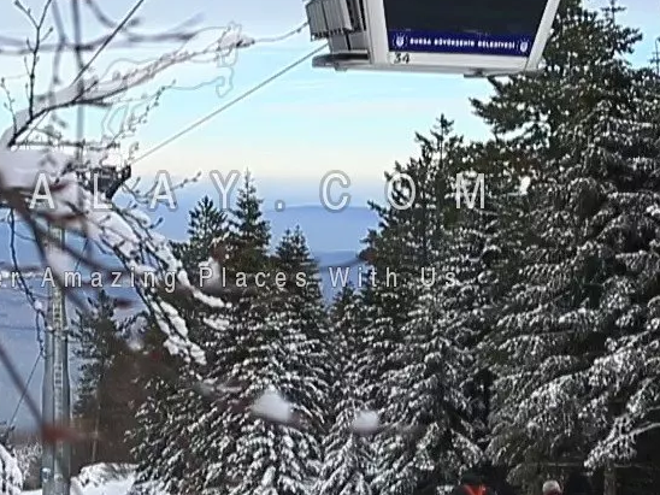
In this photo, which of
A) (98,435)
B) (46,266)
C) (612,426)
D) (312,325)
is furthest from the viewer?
(312,325)

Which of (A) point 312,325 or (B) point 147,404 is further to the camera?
(A) point 312,325

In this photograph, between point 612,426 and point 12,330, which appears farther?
point 612,426

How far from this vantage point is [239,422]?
96.4 inches

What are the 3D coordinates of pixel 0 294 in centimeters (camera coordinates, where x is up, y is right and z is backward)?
(-10, -71, -330)

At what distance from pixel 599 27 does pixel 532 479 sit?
27.5ft

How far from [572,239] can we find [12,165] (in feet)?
82.9

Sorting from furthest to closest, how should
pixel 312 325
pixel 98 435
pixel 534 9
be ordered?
pixel 312 325, pixel 534 9, pixel 98 435

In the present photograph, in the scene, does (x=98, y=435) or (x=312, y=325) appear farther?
(x=312, y=325)

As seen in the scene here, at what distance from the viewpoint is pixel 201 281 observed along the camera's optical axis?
2895 millimetres

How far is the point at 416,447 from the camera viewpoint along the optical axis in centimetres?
3382

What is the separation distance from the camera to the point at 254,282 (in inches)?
113

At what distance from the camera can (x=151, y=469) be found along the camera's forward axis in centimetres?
5592

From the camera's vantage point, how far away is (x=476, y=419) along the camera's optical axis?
34988mm

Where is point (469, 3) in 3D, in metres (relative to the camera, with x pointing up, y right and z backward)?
(1.68, 0.94, -10.67)

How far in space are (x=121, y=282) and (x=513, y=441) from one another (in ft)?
88.0

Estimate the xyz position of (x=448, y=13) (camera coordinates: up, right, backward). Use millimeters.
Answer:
(1596, 797, -10612)

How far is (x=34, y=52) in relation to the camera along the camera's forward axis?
104 inches

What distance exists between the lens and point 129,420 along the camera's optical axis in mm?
2110

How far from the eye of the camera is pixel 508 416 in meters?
28.7

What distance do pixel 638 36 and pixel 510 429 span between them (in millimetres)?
10731

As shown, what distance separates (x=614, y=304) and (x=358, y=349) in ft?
57.5

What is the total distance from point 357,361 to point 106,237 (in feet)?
132
